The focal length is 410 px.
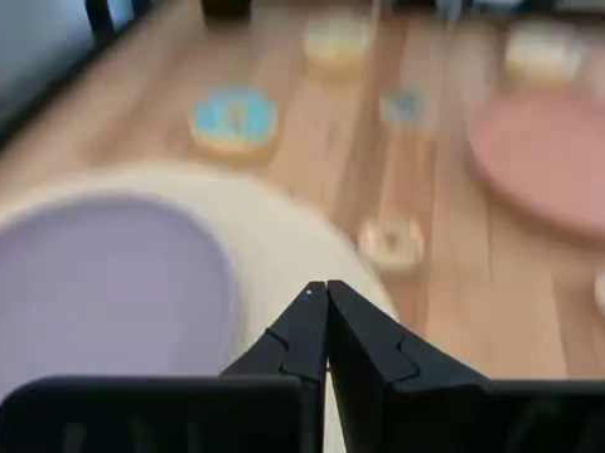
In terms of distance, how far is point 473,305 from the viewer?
282 millimetres

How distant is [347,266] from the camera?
0.973 ft

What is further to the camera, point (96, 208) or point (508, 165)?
point (508, 165)

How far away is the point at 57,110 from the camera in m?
0.417

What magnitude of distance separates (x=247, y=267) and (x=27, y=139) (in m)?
0.269

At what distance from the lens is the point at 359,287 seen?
0.936ft

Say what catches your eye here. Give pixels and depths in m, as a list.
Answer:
- lilac plate (62, 313): 0.258 m

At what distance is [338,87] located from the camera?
46.3 cm

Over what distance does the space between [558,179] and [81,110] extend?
1.528 feet

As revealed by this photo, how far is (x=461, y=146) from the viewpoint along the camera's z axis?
398 millimetres

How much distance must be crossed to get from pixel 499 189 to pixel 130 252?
11.51 inches

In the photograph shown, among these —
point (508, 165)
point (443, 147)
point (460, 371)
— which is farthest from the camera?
point (443, 147)

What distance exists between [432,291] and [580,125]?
260 millimetres

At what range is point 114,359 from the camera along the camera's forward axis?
9.44 inches

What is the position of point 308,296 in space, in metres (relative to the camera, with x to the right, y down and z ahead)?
(0.001, 0.016, 0.094)

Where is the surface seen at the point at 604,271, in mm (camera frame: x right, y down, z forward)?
(224, 33, 306)

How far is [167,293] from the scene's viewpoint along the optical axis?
0.272m

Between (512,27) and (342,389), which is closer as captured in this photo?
(342,389)
